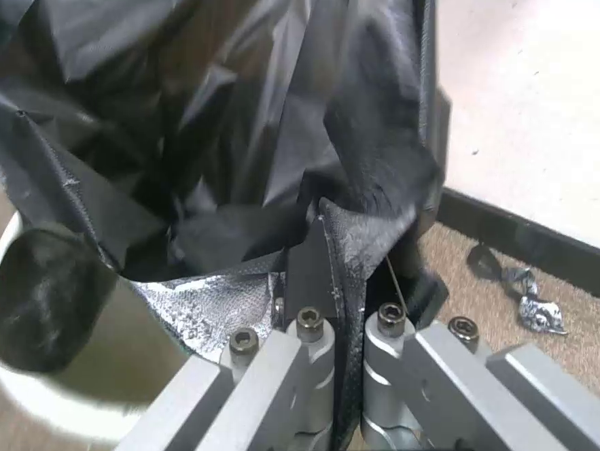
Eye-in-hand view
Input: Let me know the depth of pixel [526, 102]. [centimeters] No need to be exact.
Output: ~42 cm
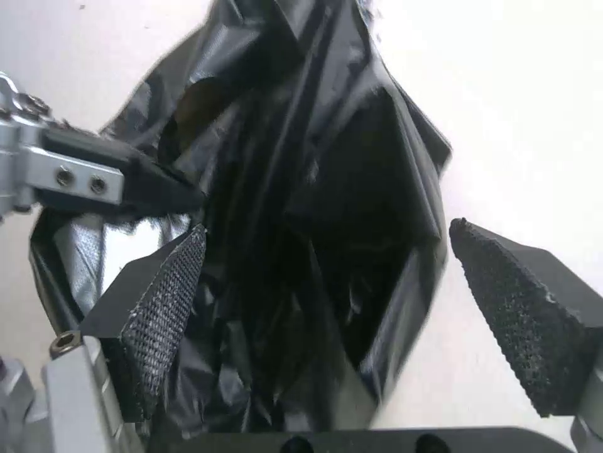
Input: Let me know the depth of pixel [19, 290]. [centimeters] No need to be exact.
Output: ~38 cm
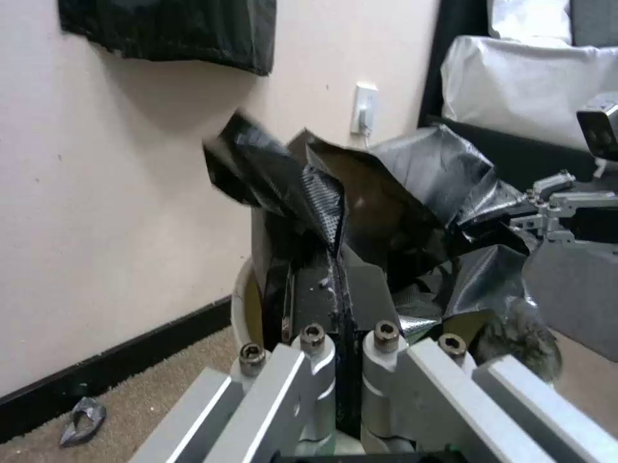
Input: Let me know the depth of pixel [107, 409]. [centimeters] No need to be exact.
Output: ~48 cm
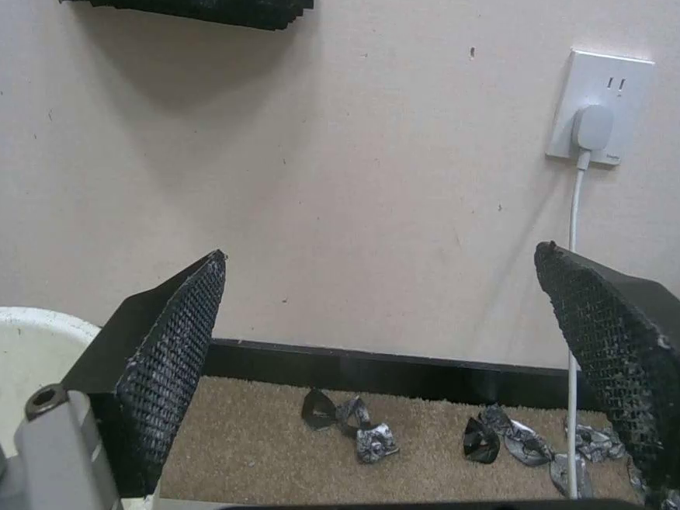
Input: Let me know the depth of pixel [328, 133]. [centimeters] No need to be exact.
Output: ~45 cm
